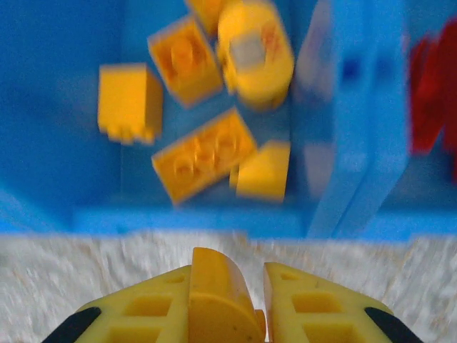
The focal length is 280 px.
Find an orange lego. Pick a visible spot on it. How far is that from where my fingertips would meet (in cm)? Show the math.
Where the fingertips would meet: pixel (232, 277), depth ≈ 9.3 cm
Orange lego: pixel (181, 53), depth ≈ 16.8 cm
Ahead = object depth - fingertip depth = 16.8 - 9.3 = 7.5 cm
Right of the fingertips ≈ -3.0 cm
Down from the fingertips ≈ -10.7 cm
Total distance = √(ahead² + right² + down²) = √(7.5² + (-3.0)² + (-10.7)²) = 13.4 cm
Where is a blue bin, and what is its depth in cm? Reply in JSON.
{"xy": [68, 180], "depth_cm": 15.1}
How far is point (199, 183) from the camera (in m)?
0.179
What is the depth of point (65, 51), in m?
0.148
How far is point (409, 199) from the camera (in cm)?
18.3
